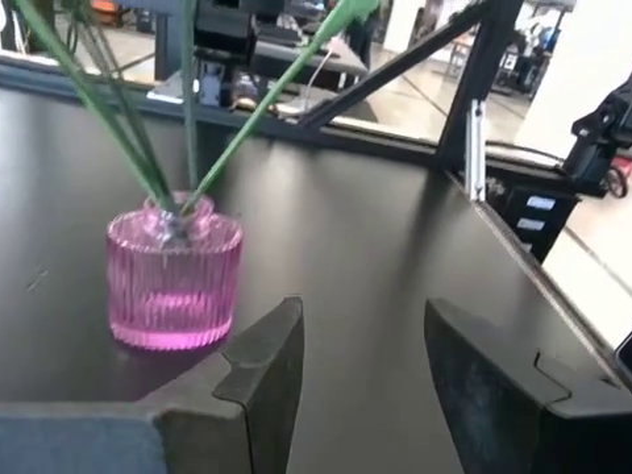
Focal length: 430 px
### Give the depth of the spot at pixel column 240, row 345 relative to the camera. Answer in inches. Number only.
3.0

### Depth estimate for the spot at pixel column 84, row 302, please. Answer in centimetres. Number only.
25.8

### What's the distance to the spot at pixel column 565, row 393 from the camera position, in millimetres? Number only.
59

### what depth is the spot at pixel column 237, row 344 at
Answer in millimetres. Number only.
77

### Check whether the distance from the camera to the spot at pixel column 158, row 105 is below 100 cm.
Yes.

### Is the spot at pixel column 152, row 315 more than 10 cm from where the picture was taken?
Yes.

